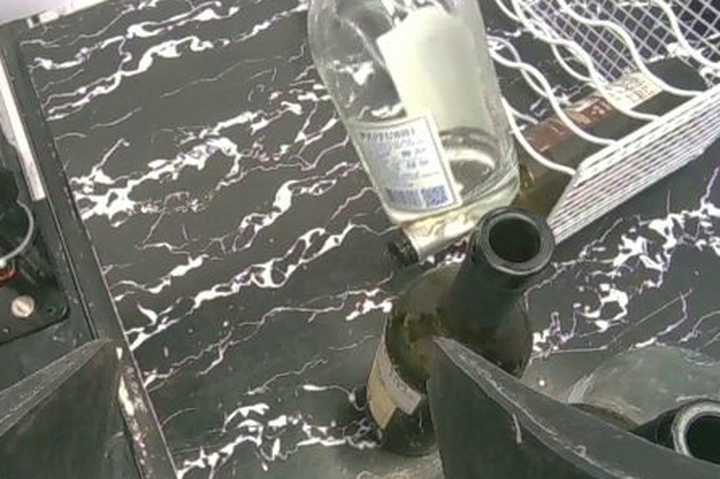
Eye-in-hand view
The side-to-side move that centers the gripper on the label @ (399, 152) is 6.9 cm to the right.
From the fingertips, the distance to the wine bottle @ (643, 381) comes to 28.0 cm.
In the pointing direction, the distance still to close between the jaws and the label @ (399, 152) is 19.7 cm.
